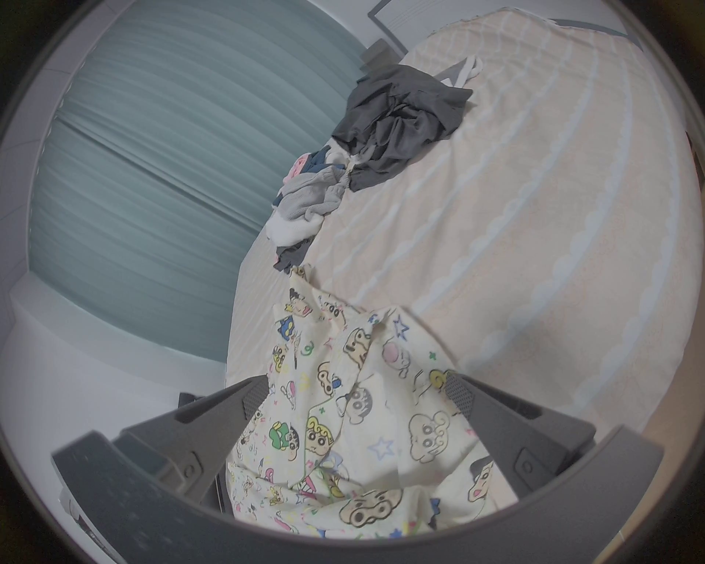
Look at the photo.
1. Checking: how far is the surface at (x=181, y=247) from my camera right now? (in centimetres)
118.7 centimetres
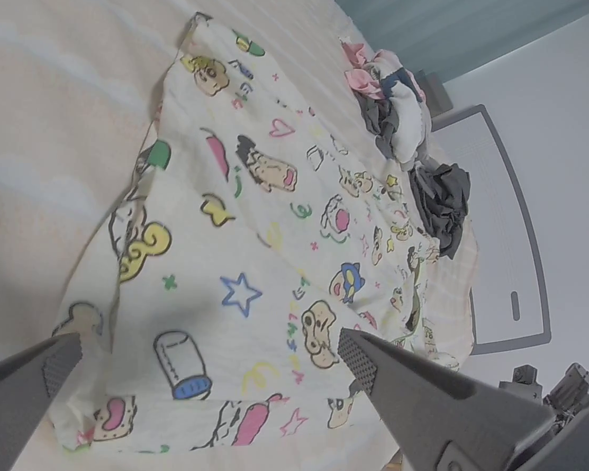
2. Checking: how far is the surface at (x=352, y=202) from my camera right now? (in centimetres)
31.0 centimetres
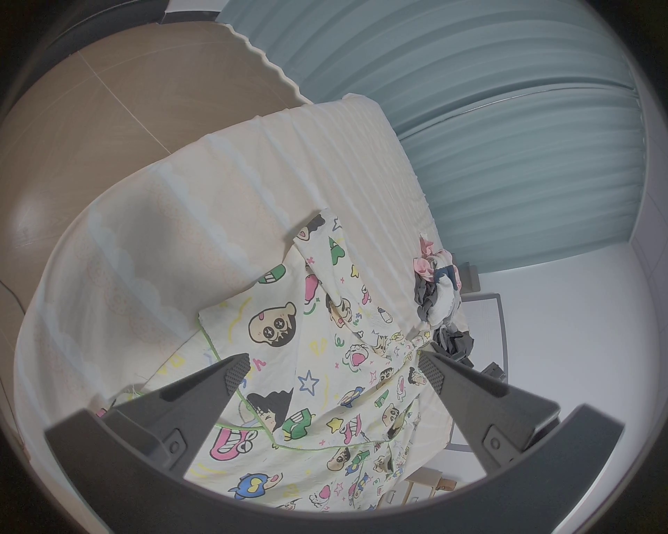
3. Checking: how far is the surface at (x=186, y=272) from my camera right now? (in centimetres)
12.0 centimetres
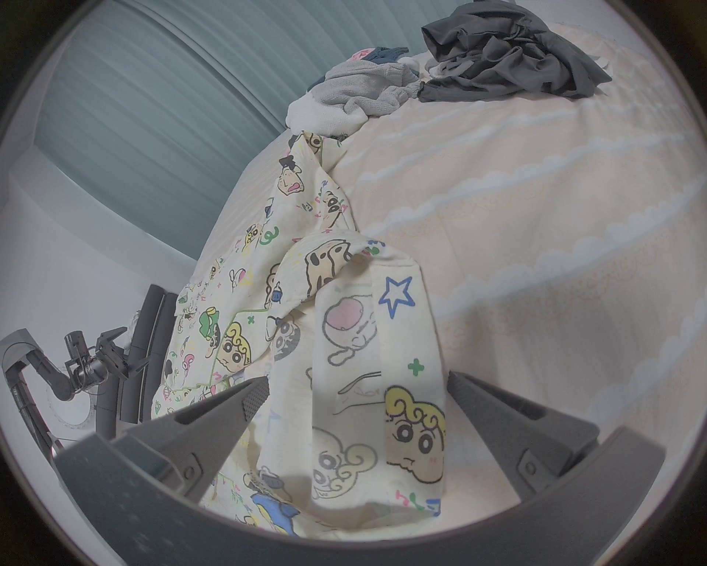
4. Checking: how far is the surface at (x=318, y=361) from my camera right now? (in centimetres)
10.7 centimetres
